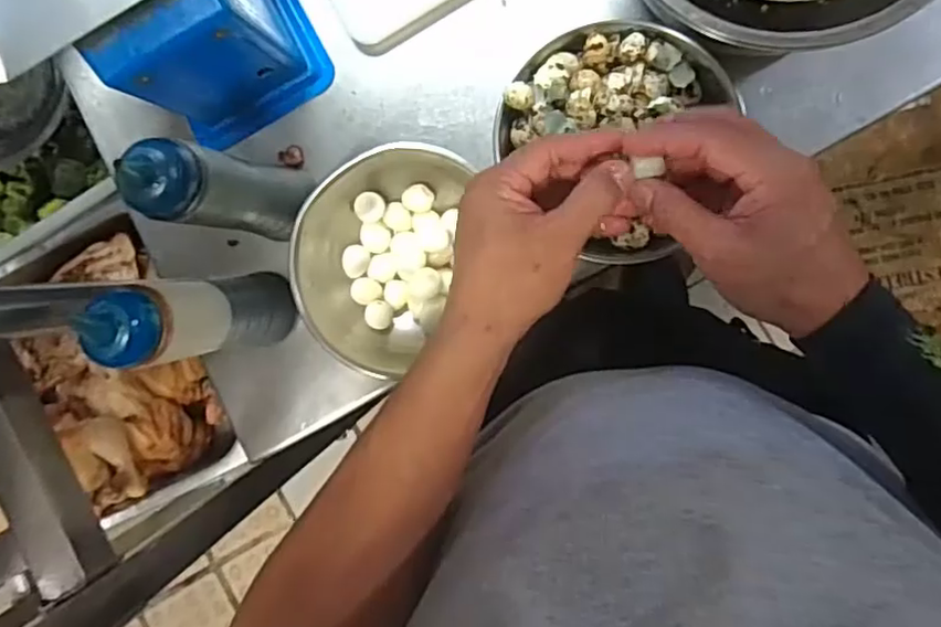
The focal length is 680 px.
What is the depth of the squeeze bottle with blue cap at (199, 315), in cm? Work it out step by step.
Opposite edges: (72, 331), (297, 312)
Physical span ≈ 16.1 cm
Span in pixels = √((297 − 72)² + (331 − 312)²) = 226 px
Distance from the camera = focal length × physical span / span in pixels = 680 × 16.1 / 226 = 48.4 cm
